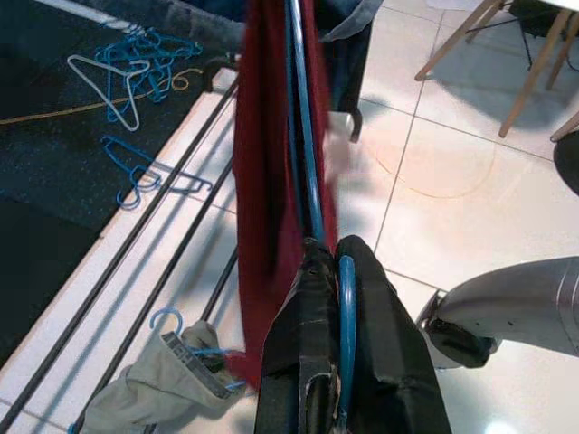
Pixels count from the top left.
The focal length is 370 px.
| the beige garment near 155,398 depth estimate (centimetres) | 62.3 |
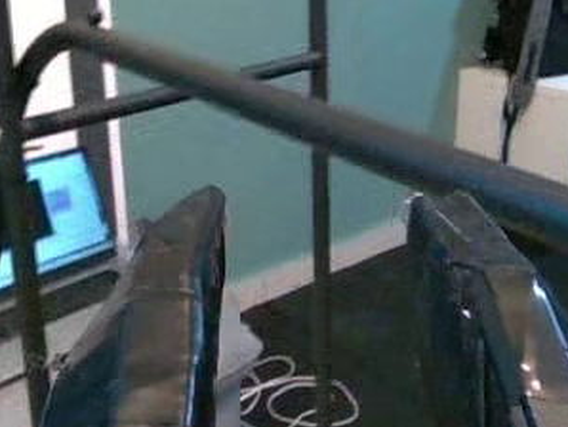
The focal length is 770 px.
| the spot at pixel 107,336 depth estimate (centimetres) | 7.5 |
